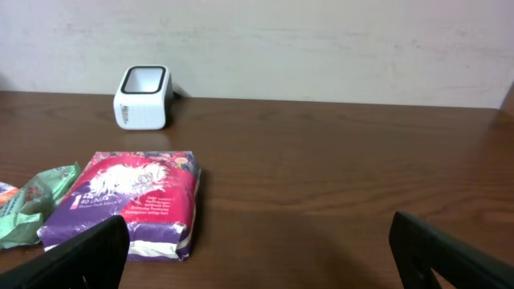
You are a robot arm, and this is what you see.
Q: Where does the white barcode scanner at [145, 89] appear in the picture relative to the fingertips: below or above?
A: Above.
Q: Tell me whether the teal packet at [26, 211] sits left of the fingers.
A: Yep.
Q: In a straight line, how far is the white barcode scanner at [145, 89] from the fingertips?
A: 44.4 centimeters.
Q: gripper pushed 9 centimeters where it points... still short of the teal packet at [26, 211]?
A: Yep.
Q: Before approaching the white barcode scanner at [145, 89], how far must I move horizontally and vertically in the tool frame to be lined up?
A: Left by 20.0 centimeters and down by 3.5 centimeters.
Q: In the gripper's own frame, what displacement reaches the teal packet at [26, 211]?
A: Left by 22.3 centimeters, down by 9.3 centimeters and forward by 12.7 centimeters.
